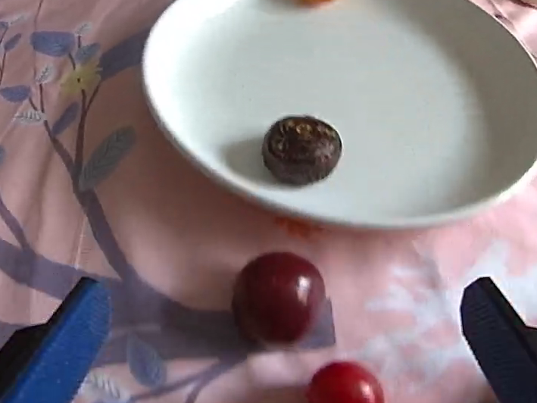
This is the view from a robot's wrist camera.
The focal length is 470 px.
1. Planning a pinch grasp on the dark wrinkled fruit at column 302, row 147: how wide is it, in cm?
4.0 centimeters
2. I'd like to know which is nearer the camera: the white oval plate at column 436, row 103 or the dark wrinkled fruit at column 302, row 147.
the dark wrinkled fruit
